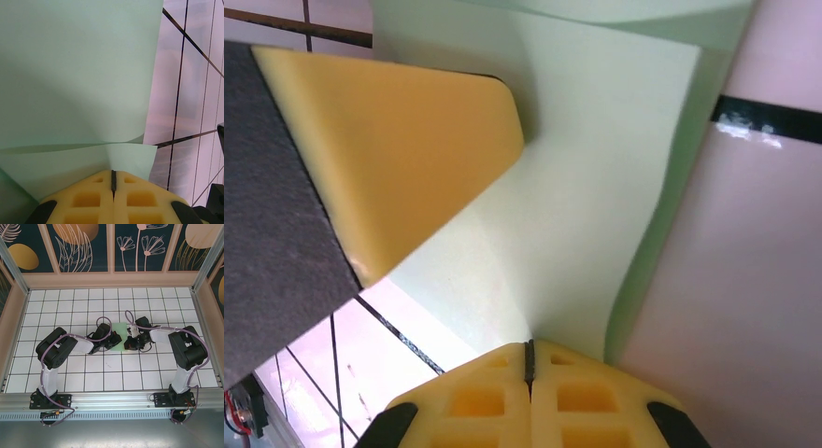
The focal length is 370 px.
What's the distance between the gripper's fingertips and the sheet seen at x=598, y=186?
1.9 inches
